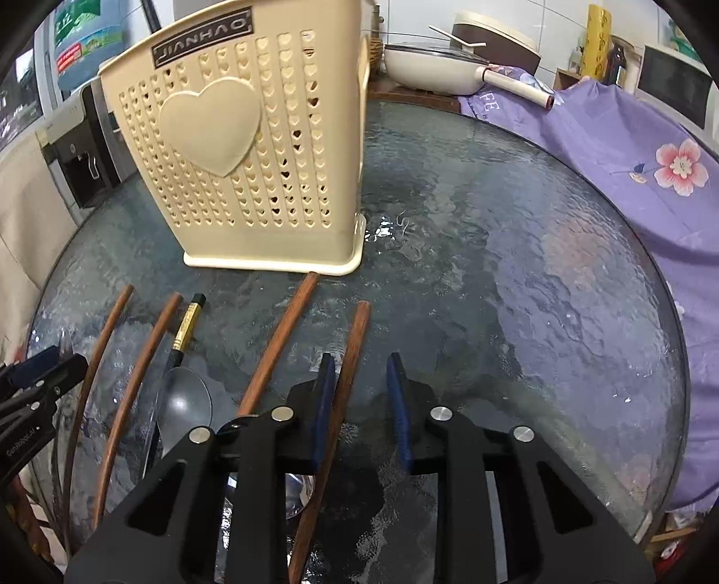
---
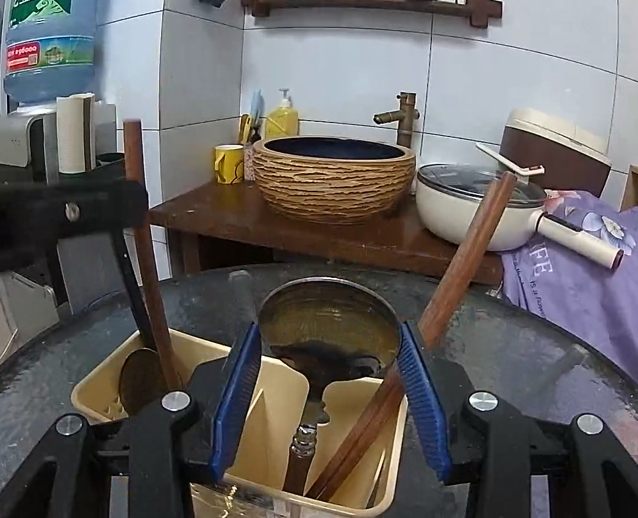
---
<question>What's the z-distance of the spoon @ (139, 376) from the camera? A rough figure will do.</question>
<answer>0.17 metres</answer>
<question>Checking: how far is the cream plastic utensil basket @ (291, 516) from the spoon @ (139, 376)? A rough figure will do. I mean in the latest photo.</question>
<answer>0.11 metres</answer>
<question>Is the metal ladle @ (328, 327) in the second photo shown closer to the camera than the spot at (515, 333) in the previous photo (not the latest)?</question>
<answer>yes</answer>
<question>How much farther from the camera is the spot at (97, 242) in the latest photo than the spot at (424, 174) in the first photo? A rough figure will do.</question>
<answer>0.63 metres</answer>
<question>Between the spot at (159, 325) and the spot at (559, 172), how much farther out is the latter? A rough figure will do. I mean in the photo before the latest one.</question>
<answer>0.17 metres</answer>
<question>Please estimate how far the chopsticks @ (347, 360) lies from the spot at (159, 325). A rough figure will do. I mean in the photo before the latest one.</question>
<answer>0.12 metres</answer>
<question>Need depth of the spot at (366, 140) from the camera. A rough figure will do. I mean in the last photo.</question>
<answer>1.08 metres</answer>
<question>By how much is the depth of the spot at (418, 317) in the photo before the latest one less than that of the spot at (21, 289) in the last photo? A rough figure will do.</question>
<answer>0.66 metres</answer>
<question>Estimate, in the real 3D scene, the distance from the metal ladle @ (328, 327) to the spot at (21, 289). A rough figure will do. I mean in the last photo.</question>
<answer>1.09 metres</answer>
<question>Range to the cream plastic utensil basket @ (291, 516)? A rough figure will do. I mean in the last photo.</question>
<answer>0.12 metres</answer>
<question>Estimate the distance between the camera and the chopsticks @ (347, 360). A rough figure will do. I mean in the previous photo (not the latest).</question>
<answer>0.13 metres</answer>
